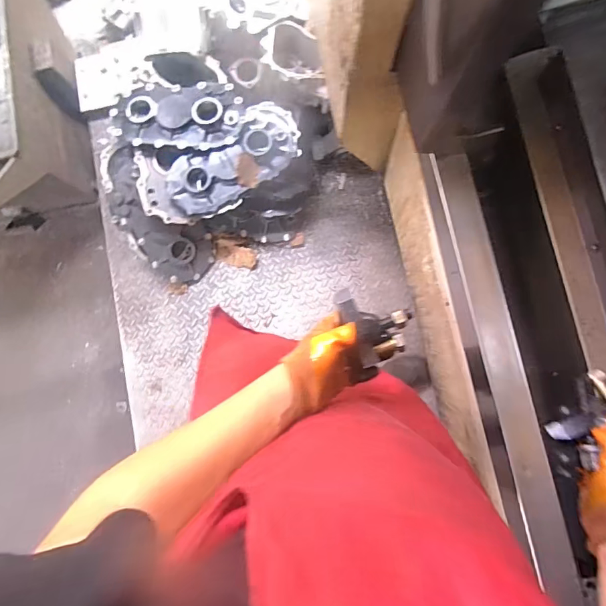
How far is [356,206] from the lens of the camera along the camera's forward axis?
4.855 feet

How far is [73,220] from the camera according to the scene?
179.5 centimetres

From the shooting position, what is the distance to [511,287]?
3.446 ft

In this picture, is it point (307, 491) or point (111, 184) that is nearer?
point (307, 491)

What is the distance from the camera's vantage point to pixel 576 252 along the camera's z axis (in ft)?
2.756

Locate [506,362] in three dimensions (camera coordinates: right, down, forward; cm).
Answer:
(37.2, 10.6, 79.9)

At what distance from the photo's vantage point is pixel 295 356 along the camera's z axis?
499mm

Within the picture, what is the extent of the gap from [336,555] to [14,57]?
5.673 ft

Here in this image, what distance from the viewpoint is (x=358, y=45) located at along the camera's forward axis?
0.731m

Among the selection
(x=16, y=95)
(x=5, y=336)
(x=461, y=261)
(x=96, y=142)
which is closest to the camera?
(x=461, y=261)

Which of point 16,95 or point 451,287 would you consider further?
point 16,95

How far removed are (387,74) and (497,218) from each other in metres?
0.430

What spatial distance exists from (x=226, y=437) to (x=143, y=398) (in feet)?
3.777

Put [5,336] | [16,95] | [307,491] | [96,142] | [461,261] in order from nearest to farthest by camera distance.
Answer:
[307,491], [461,261], [16,95], [96,142], [5,336]

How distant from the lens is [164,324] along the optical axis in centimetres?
149.2

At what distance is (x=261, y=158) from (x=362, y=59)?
58.8 cm

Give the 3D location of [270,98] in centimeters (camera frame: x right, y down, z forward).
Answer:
(-10.5, -67.0, 140.1)

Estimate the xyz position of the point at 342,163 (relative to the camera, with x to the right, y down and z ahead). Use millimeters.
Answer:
(135, -475, 1461)

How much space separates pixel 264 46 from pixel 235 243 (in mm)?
610

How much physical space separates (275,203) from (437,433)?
1.022 m

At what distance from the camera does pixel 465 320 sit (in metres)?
0.848

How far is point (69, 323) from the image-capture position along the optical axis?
1.878 meters

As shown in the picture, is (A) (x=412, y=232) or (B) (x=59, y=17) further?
(B) (x=59, y=17)
